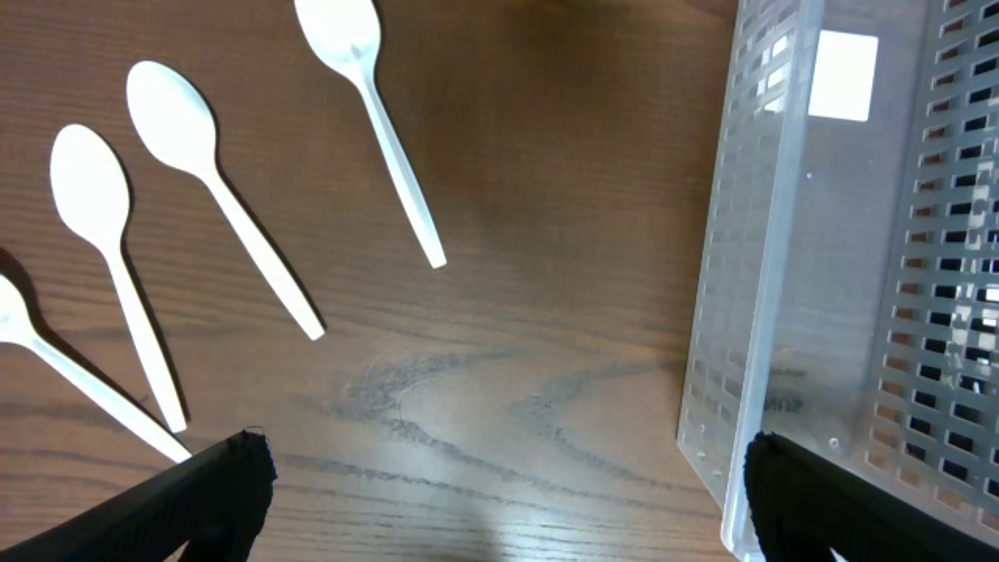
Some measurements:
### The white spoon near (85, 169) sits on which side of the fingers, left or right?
Left.

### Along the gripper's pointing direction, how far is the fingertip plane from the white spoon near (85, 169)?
~18.9cm.

